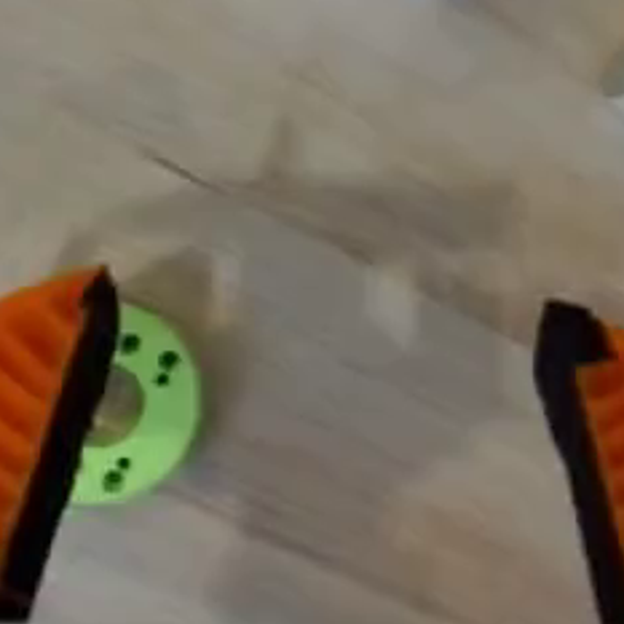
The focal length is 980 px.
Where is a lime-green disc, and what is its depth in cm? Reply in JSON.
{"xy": [145, 432], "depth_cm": 43.0}
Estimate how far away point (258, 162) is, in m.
0.455
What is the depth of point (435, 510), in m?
0.472
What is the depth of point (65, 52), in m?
0.439
